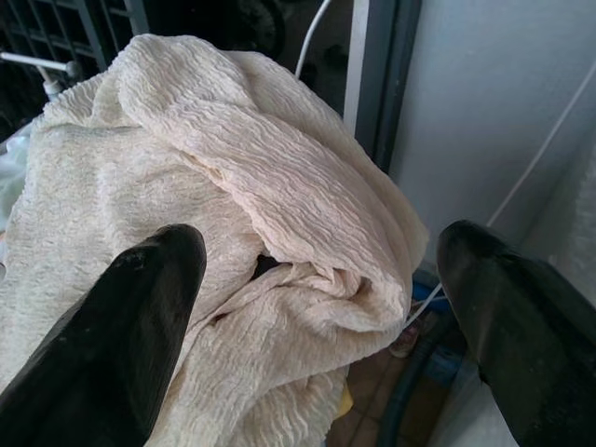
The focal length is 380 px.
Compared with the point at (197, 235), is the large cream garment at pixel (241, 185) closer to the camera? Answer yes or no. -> no
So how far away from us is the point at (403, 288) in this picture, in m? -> ~0.172 metres
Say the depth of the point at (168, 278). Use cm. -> ~7.8 centimetres
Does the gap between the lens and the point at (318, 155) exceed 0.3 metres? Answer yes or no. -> no
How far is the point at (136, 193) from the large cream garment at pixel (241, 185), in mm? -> ~61 millimetres
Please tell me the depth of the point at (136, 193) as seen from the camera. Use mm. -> ~195 millimetres
